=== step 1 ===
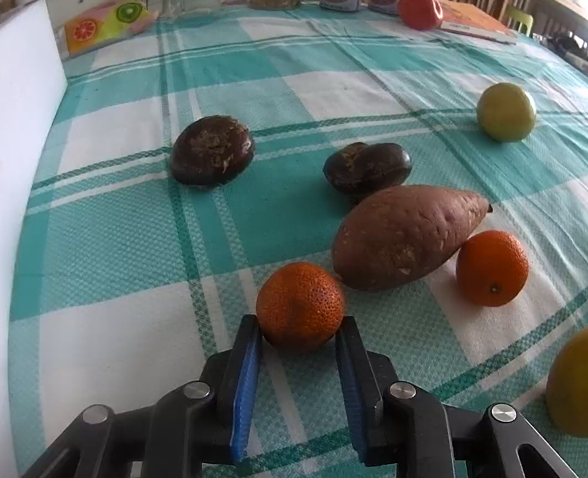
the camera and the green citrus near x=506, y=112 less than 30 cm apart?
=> Yes.
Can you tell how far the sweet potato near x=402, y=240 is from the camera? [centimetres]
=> 11.9 cm.
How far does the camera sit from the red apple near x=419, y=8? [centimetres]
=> 36.5 cm.
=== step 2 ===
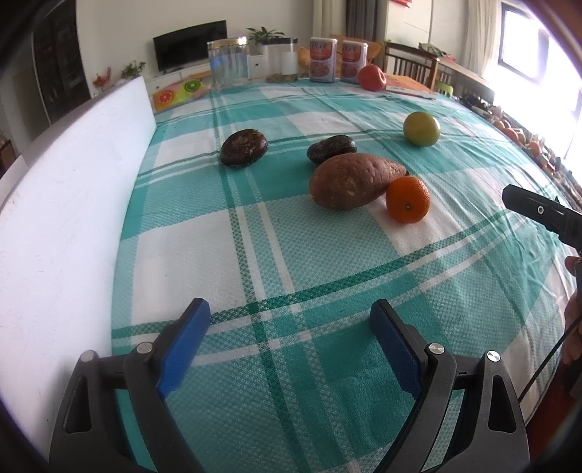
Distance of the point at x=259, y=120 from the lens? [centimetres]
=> 27.4 cm.
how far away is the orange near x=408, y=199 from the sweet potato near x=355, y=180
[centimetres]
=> 4.1 cm.
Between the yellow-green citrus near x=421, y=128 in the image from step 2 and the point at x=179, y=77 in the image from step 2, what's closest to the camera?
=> The yellow-green citrus near x=421, y=128 in the image from step 2.
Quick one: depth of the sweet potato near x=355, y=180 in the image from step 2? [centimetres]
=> 13.7 cm.
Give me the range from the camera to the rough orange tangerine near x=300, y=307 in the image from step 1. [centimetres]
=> 10.4 cm.
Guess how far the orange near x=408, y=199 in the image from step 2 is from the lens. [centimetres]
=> 13.8 cm.
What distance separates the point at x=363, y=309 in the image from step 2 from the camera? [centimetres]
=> 11.5 cm.
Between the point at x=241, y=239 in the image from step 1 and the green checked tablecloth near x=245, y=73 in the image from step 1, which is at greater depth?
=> The green checked tablecloth near x=245, y=73 in the image from step 1.
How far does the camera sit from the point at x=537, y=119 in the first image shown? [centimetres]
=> 27.0 cm.
